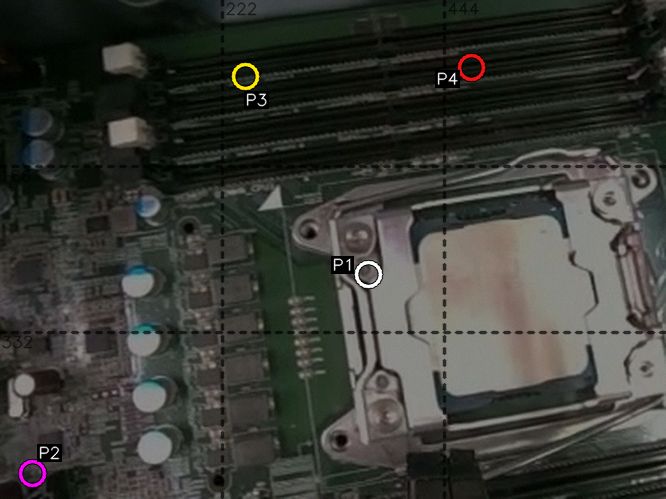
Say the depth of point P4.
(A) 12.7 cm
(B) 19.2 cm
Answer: (B) 19.2 cm
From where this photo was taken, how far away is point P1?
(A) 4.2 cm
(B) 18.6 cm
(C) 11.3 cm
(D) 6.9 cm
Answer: (B) 18.6 cm
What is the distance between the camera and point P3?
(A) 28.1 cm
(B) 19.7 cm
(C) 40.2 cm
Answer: (B) 19.7 cm
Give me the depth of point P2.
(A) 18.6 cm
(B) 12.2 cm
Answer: (A) 18.6 cm
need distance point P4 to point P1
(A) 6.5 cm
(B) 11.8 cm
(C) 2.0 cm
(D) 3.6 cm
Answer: (A) 6.5 cm
